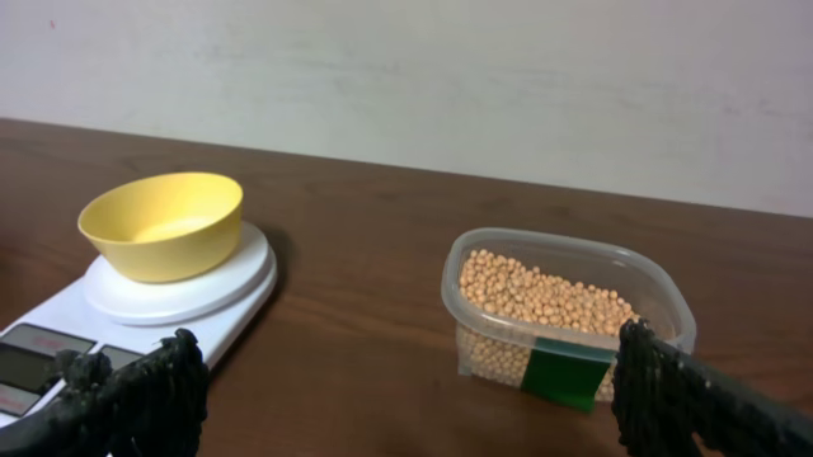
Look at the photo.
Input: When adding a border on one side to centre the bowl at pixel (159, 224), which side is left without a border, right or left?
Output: Right
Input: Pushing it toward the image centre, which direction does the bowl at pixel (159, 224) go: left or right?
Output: Right
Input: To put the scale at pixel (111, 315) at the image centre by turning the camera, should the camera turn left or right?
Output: Left
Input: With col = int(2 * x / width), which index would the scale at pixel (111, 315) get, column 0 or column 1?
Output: Column 0
